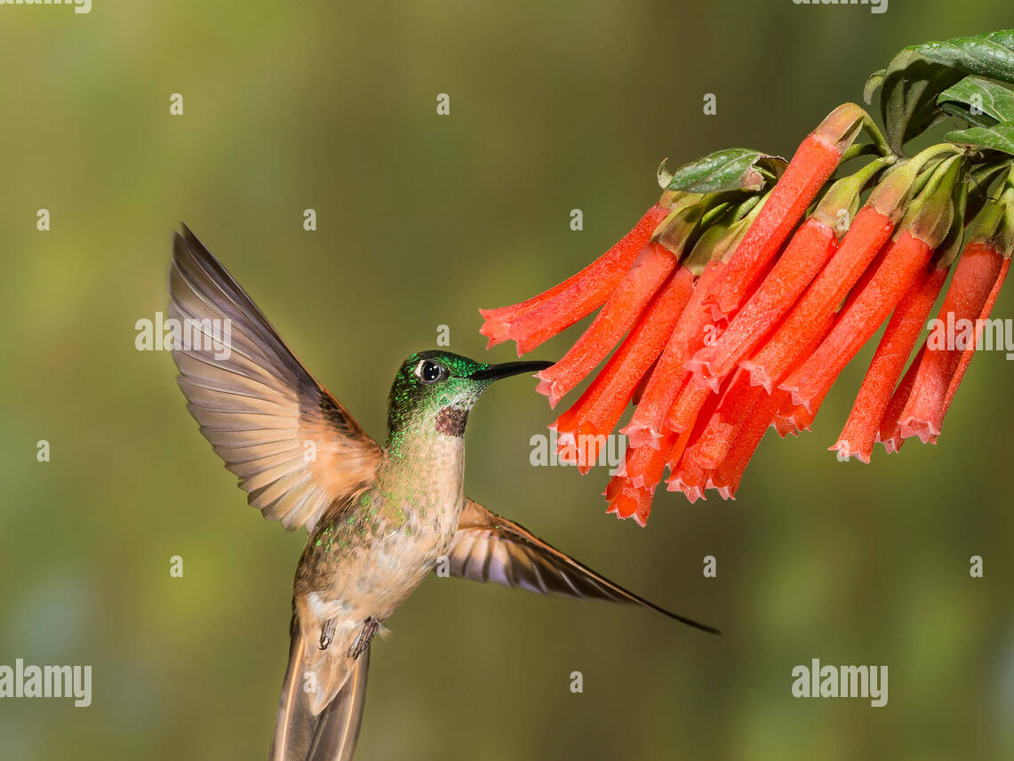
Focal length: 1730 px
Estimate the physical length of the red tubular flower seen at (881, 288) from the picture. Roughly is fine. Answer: About 56 mm.
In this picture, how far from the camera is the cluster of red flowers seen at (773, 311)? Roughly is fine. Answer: Maybe 329 mm.
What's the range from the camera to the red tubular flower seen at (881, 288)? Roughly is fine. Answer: Around 331 mm.
